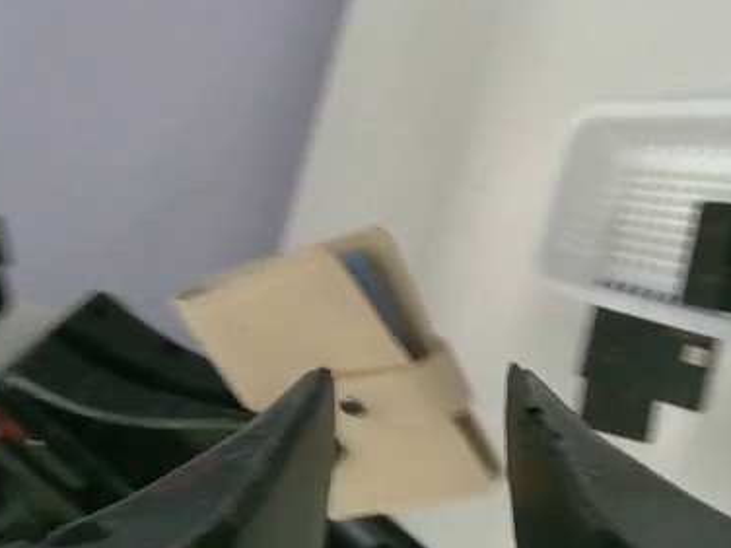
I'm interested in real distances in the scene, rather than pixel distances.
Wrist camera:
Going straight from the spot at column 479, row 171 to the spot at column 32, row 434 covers 0.358 m.
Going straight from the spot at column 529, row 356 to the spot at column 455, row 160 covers 0.178 m.
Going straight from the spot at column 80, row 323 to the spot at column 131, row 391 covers 0.037 m.
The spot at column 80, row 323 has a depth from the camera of 0.303 m.
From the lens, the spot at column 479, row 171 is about 0.549 m away.
